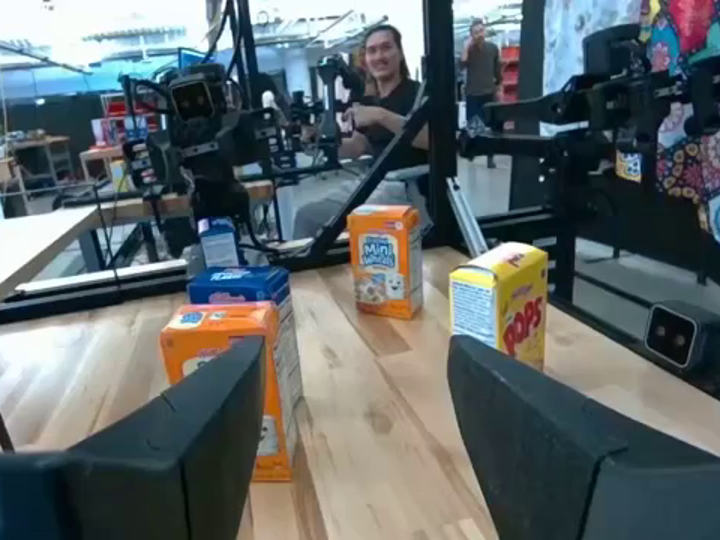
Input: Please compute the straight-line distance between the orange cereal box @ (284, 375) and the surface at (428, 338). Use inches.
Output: Straight line: 8.8 inches.
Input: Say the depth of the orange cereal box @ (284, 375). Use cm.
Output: Looks like 34.3 centimeters.
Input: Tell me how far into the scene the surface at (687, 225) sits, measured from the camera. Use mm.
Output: That's 2418 millimeters.
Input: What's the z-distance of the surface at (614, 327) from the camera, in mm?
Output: 512 millimeters from the camera.
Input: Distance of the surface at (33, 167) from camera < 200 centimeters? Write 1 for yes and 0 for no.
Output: 0
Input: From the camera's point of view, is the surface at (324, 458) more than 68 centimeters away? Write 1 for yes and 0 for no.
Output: 0
